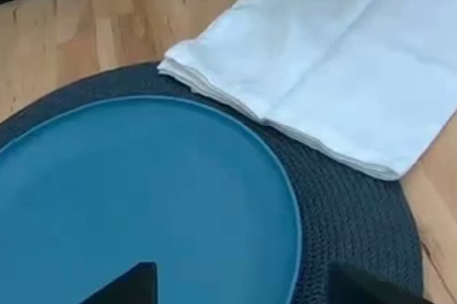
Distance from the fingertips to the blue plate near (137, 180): 9.9 inches.
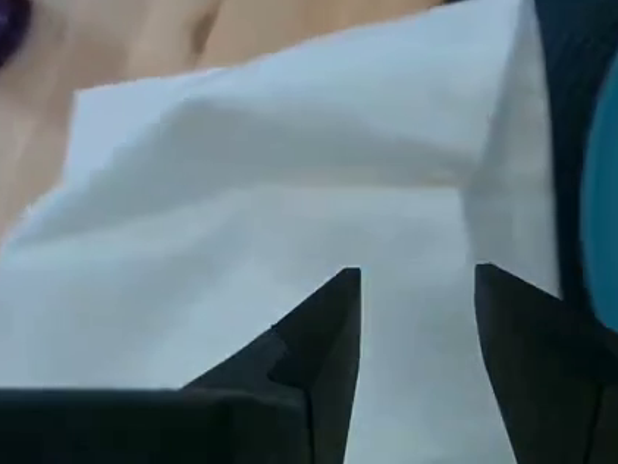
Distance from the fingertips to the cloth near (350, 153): 3.0 inches.
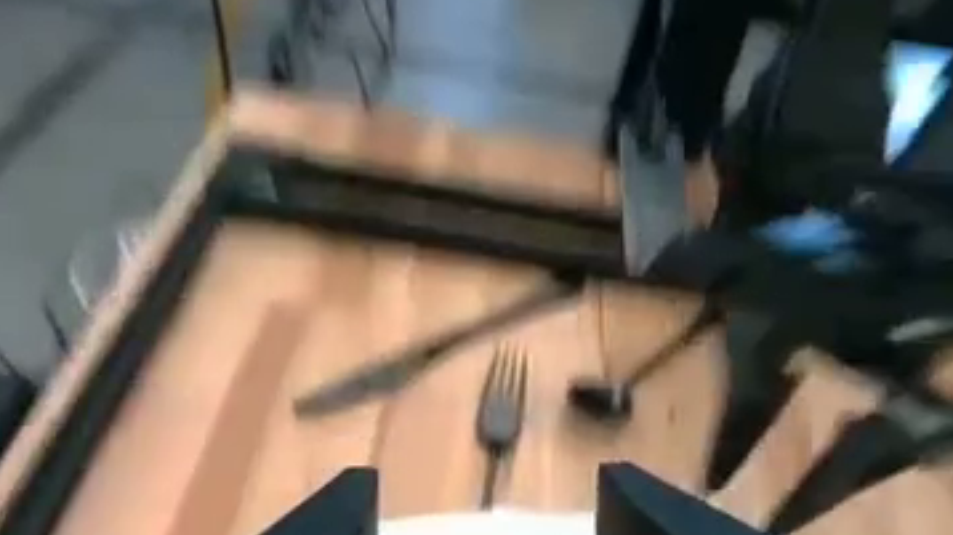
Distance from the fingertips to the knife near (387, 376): 16.0 inches.
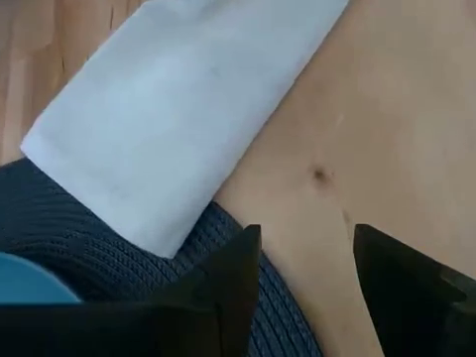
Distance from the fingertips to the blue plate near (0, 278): 7.3 inches.
